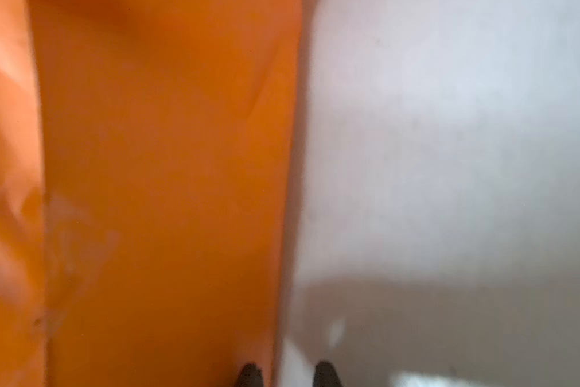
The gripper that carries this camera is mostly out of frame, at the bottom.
Alignment to the creased orange wrapping paper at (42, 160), two components please: lateral and vertical. [mm] Leave out the unit. Positive means left and down.
Answer:
40, -61
